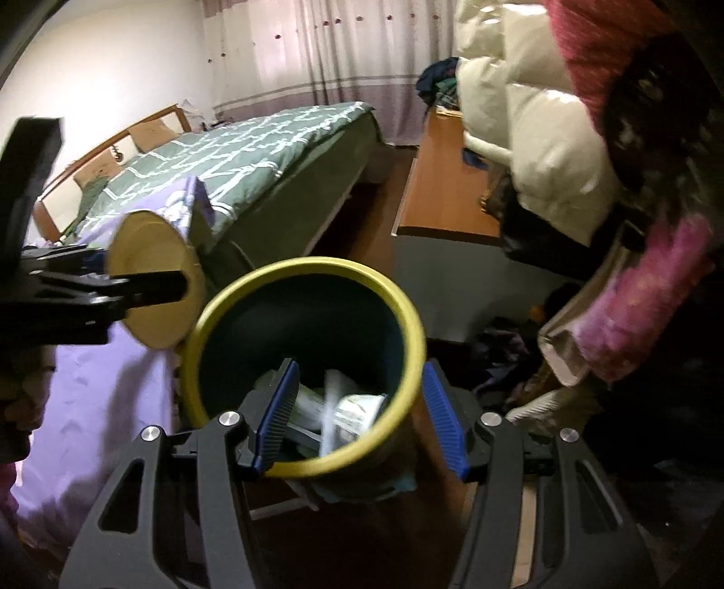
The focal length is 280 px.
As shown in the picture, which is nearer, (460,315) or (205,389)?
(205,389)

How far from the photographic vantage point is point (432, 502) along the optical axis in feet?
2.052

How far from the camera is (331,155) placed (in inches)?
48.10

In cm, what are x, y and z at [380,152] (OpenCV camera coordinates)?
(16.5, -110.5, 194.0)

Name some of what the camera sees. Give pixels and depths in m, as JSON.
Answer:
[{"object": "green quilt", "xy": [254, 150], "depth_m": 1.126}, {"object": "bin", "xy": [217, 312], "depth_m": 0.280}, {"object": "cup", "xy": [135, 253], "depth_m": 0.168}]

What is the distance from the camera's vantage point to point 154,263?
0.180 metres

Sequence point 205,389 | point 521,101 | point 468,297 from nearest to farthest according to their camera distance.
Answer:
point 521,101 < point 205,389 < point 468,297

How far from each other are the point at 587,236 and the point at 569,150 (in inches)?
3.27

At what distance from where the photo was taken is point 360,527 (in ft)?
1.947

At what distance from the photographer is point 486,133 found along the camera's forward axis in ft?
0.850

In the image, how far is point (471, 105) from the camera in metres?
0.255

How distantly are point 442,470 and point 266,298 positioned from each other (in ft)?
2.403

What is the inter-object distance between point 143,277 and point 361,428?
28.1 cm

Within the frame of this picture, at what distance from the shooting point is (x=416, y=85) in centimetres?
162.2

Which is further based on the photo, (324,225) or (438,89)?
(438,89)

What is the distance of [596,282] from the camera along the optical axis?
0.183m

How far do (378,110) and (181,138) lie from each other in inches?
76.63

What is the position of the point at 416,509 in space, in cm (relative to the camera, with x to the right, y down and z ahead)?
(16.8, 61.4, 61.7)
